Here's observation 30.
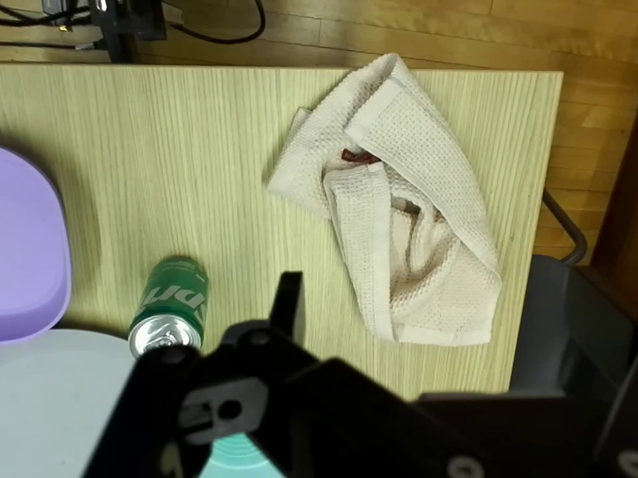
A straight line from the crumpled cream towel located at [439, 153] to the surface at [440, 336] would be 0.226 meters long.
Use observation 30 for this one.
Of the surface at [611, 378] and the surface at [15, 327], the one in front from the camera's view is the surface at [611, 378].
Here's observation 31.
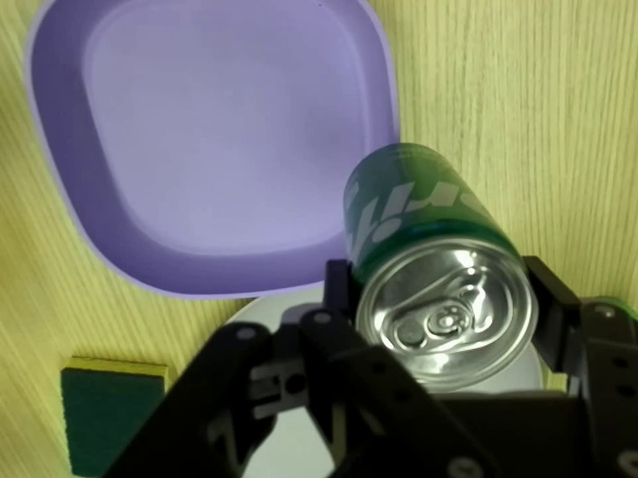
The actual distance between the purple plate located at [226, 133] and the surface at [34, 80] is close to 0.095 meters.
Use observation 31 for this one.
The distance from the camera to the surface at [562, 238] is 0.314 meters.
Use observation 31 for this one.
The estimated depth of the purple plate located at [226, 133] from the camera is 0.284 meters.
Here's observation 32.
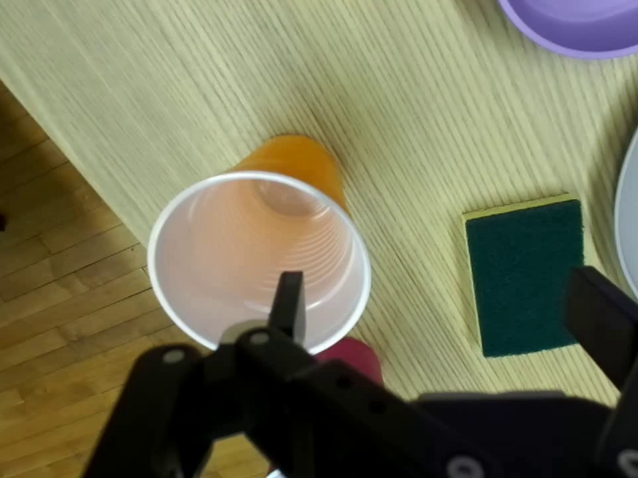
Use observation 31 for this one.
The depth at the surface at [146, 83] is 0.272 meters.
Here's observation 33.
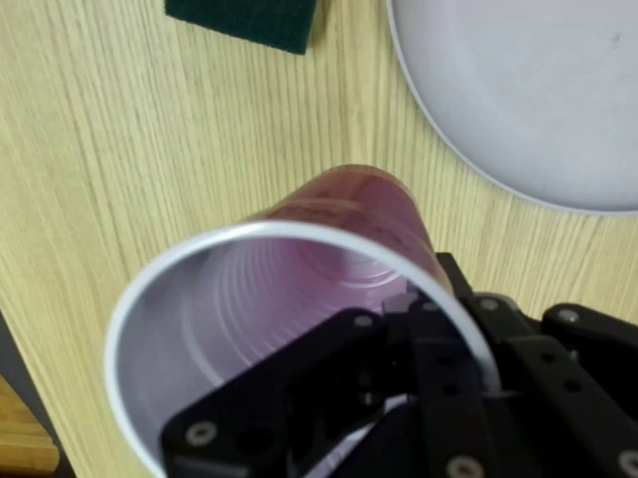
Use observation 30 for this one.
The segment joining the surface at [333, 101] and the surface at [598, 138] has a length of 1.340 meters.
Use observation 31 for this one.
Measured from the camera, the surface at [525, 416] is 0.089 meters away.
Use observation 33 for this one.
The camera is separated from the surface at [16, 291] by 0.357 meters.
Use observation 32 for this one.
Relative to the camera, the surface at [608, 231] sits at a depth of 0.309 meters.
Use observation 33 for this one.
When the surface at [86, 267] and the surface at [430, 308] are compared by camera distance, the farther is the surface at [86, 267].
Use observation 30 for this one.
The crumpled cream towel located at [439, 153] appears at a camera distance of 0.458 meters.
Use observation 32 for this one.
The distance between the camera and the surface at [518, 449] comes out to 0.082 meters.
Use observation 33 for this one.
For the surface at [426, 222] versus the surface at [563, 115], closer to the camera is the surface at [563, 115].
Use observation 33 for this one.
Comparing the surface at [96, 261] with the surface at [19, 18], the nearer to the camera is the surface at [19, 18].
